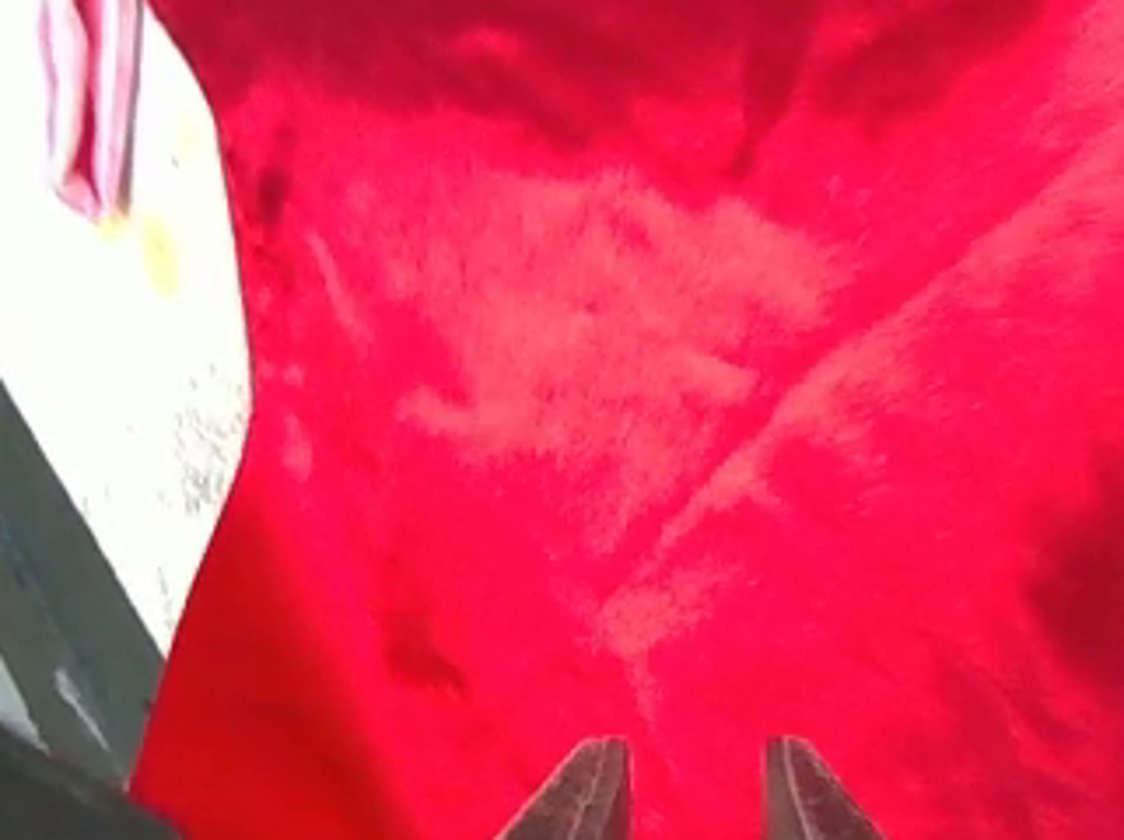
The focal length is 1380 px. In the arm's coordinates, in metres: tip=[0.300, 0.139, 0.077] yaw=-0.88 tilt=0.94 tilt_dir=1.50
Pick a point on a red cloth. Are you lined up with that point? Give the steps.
Red cloth: pixel (747, 194)
Spot straight below the gripper: (1010, 644)
Offset right in the picture ≈ -0.048 m
Offset up in the picture ≈ 0.061 m
Picture right, in the arm's axes = (cos(yaw), sin(yaw)) = (cos(-0.88), sin(-0.88)) = (0.637, -0.771)
Picture up, in the arm's axes = (-sin(yaw), cos(yaw)) = (0.771, 0.637)
Move = offset right × picture right + offset up × picture up = -0.048 × (0.637, -0.771) + 0.061 × (0.771, 0.637) = (0.016, 0.076) m
Goal = tip + move = (0.300, 0.139) + (0.016, 0.076) = (0.316, 0.215) m
Distance to move = √(0.016² + 0.076²) = 0.078 m
Lined up (within 0.02 m)? 0.078 ≥ 0.02, so no
